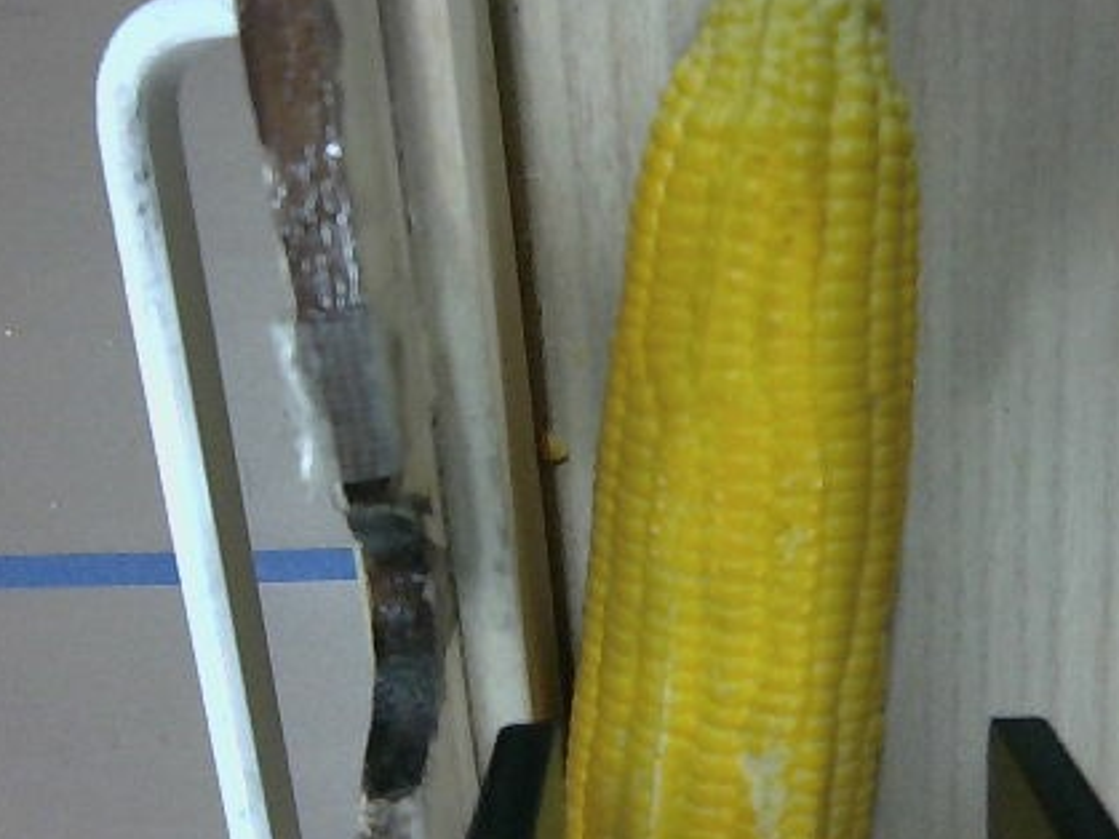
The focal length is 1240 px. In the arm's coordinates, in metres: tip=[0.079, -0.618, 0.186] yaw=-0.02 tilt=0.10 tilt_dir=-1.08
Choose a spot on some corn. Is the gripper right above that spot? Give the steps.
Corn: pixel (725, 752)
Spot straight below the gripper: (750, 691)
Error right in the image ≈ -0.004 m
Error up in the image ≈ -0.010 m
Image right, in the arm's axes = (cos(yaw), sin(yaw)) = (cos(-0.02), sin(-0.02)) = (1.000, -0.020)
Image up, in the arm's axes = (-sin(yaw), cos(yaw)) = (0.020, 1.000)
Move = error right × image right + error up × image up = -0.004 × (1.000, -0.020) + (-0.010) × (0.020, 1.000) = (-0.004, -0.010) m
Goal = tip + move = (0.079, -0.618) + (-0.004, -0.010) = (0.075, -0.628) m
Distance to move = √((-0.004)² + (-0.010)²) = 0.011 m
Lined up (within 0.02 m)? 0.011 < 0.02, so yes
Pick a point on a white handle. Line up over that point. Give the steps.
White handle: pixel (153, 44)
Spot straight below the gripper: (750, 691)
Error right in the image ≈ -0.081 m
Error up in the image ≈ 0.095 m
Image right, in the arm's axes = (cos(yaw), sin(yaw)) = (cos(-0.02), sin(-0.02)) = (1.000, -0.020)
Image up, in the arm's axes = (-sin(yaw), cos(yaw)) = (0.020, 1.000)
Move = error right × image right + error up × image up = -0.081 × (1.000, -0.020) + 0.095 × (0.020, 1.000) = (-0.079, 0.097) m
Goal = tip + move = (0.079, -0.618) + (-0.079, 0.097) = (0.000, -0.521) m
Distance to move = √((-0.079)² + 0.097²) = 0.125 m
Lined up before moving (within 0.02 m)? 0.125 ≥ 0.02, so no
